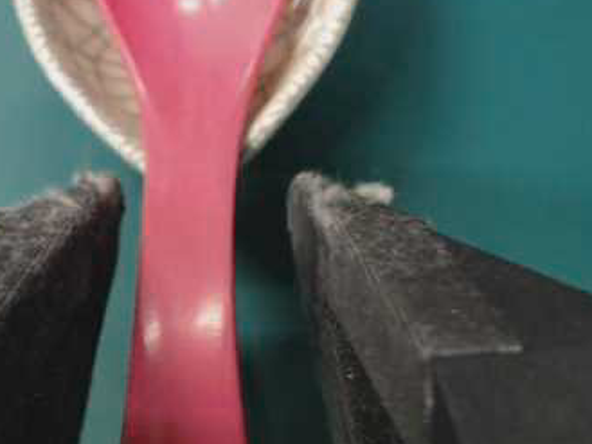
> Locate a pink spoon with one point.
[186, 78]
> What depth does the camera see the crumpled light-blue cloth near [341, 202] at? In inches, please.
Not found.
